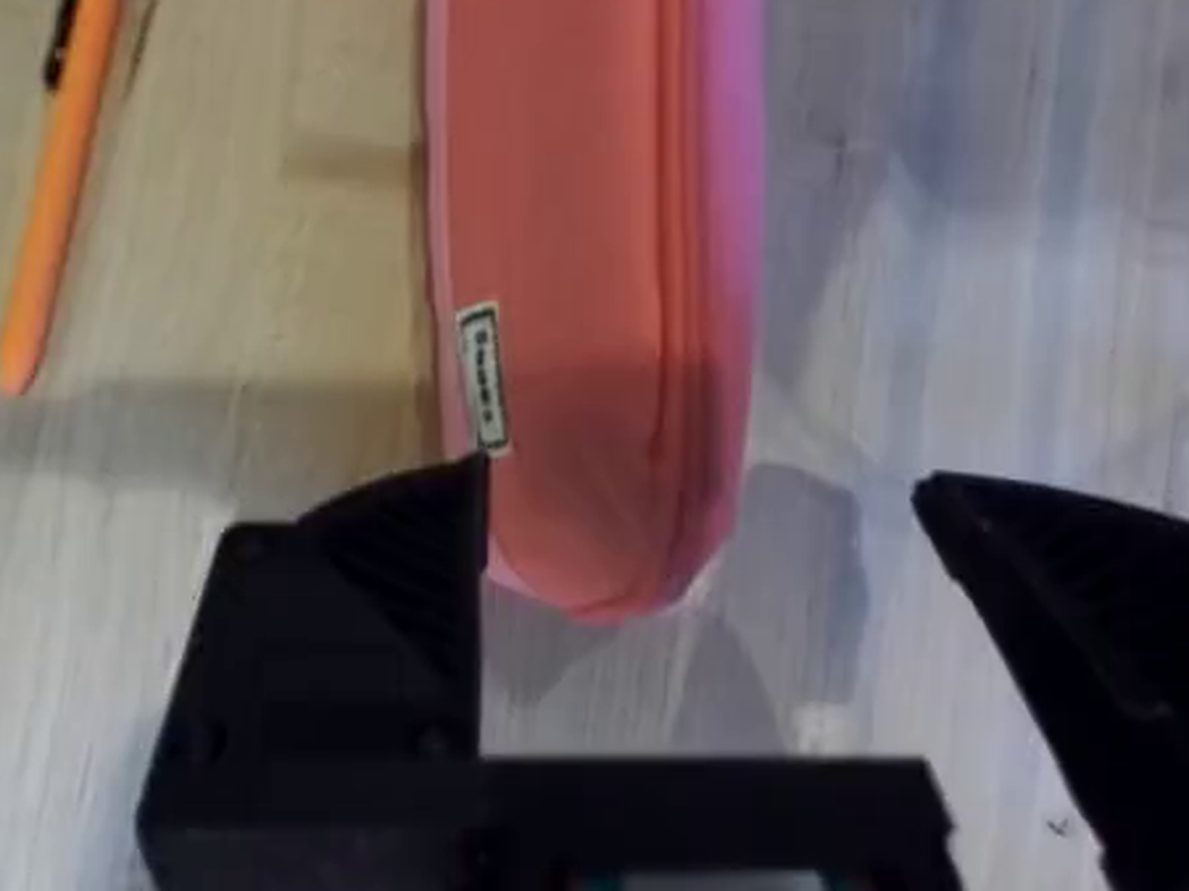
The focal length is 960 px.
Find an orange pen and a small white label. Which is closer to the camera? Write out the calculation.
Orange pen: pixel (90, 11), depth ~ 25.9 cm
Small white label: pixel (478, 320), depth ~ 23.4 cm
Comparison: 23.4 < 25.9
Answer: small white label
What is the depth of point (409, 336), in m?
0.272
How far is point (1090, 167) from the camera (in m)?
0.318
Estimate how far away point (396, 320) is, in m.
0.272
